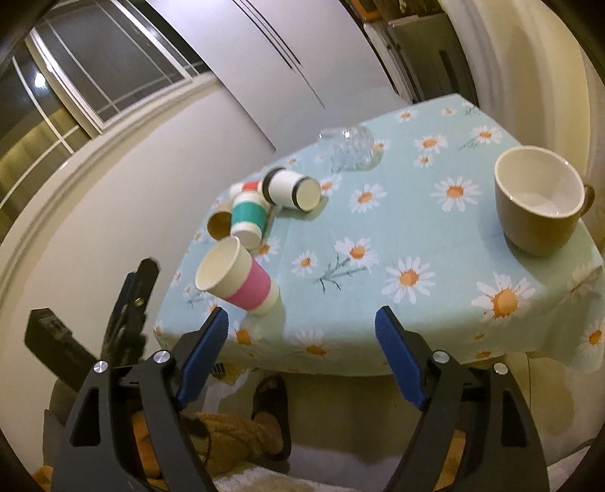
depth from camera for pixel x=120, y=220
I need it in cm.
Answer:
67.9 cm
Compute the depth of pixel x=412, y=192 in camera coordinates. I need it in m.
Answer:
0.277 m
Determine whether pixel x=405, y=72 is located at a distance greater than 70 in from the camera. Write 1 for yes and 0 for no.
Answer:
0
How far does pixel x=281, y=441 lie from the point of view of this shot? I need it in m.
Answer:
0.491 m
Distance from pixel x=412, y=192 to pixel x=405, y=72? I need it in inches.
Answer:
41.8 in
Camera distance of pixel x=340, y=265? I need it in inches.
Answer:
10.8 in
